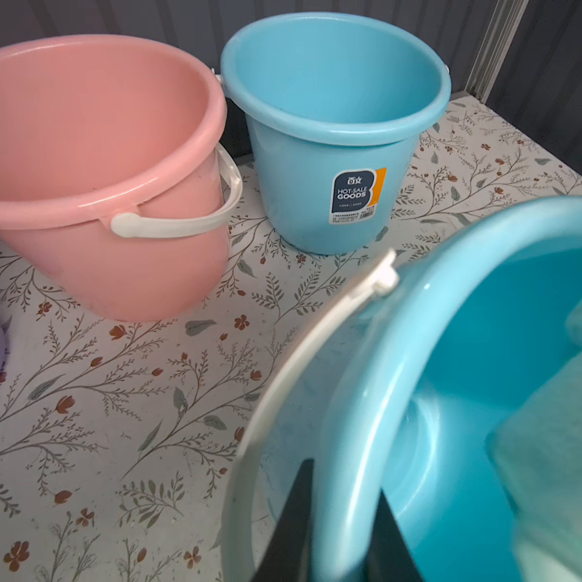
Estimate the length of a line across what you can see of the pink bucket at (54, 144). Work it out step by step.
Physical size ~ 19.9 cm
Edges: (20, 253), (148, 40)
Size in the image = sqrt((148 - 20)**2 + (253 - 40)**2) = 249 px
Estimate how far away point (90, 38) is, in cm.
28.5
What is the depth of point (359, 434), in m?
0.065
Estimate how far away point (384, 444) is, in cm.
6.6
